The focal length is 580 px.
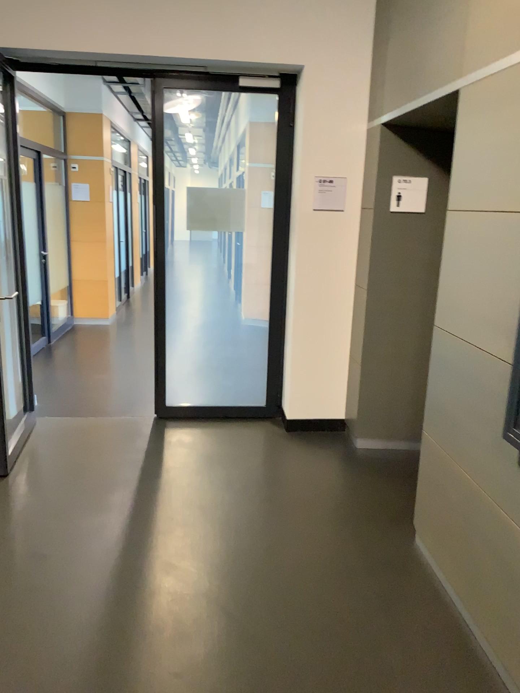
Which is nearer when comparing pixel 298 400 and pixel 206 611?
pixel 206 611

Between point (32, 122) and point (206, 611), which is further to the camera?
point (32, 122)

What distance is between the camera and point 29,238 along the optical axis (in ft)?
12.8

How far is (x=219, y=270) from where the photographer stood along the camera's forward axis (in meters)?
4.19

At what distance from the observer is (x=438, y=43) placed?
2.60 m

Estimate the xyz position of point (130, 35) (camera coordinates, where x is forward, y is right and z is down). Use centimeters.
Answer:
(354, -79, -187)

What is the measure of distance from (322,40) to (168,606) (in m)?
3.32

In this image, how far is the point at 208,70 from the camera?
370 cm

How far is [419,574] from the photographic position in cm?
257

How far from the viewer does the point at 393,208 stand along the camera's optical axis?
3.54 m

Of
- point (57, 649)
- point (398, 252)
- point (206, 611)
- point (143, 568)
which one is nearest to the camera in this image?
point (57, 649)

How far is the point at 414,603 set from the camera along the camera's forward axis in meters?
2.38

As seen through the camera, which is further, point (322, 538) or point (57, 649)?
point (322, 538)

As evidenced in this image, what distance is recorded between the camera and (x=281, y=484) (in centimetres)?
337

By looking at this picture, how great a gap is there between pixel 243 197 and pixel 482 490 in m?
2.64

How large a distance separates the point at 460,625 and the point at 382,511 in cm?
86

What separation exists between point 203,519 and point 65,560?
0.69 m

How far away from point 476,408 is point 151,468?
2042mm

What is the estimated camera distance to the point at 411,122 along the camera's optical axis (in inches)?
131

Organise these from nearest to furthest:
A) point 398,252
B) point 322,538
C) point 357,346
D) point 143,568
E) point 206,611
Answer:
point 206,611
point 143,568
point 322,538
point 398,252
point 357,346

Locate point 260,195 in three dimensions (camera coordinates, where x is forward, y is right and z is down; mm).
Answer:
(4066, 8, -1015)

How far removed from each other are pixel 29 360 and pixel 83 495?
2.03m

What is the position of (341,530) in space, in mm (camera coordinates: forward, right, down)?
(2898, 414, 964)
